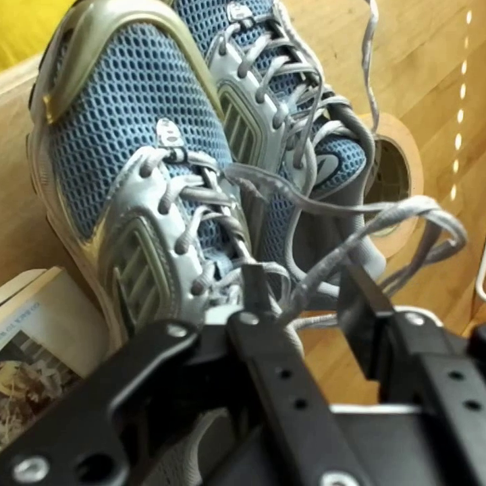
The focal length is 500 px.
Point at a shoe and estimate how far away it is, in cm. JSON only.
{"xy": [128, 147], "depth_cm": 20.2}
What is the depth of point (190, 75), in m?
0.224
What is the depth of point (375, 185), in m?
0.445
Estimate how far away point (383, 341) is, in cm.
13.1
